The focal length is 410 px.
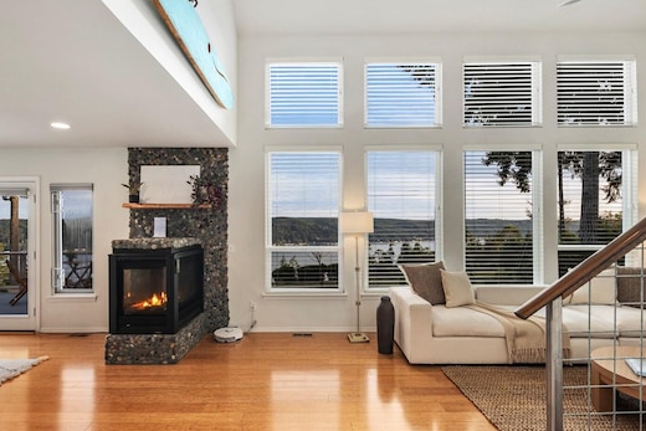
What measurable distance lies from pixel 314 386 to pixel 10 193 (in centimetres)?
469

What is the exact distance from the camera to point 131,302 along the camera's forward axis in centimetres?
422

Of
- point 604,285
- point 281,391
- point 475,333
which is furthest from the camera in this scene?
point 604,285

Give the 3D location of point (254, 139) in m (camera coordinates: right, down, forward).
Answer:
(-0.90, -0.98, 5.27)

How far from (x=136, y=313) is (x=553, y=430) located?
3782 mm

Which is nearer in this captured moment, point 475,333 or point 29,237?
point 475,333

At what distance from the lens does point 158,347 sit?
13.3 feet

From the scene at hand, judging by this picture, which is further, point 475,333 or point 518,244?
point 518,244

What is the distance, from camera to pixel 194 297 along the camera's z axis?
493 cm

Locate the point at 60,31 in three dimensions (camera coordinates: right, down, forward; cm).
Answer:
(-127, -89, 193)

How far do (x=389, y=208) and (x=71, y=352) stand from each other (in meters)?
4.06

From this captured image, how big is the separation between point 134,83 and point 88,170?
303 centimetres

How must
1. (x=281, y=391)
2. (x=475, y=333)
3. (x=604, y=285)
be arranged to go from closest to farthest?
(x=281, y=391)
(x=475, y=333)
(x=604, y=285)

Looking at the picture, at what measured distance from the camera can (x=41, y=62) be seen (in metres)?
2.35

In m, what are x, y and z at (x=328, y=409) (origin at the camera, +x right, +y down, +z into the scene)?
(0.04, 1.46, 3.13)

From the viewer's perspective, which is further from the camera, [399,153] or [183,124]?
[399,153]

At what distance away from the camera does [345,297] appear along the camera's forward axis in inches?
209

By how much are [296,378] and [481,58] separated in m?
4.45

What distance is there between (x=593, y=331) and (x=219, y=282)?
409cm

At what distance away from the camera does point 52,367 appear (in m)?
3.96

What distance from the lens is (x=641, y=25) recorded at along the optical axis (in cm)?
523

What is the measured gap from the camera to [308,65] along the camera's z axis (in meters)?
5.34

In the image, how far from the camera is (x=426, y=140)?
17.5 ft
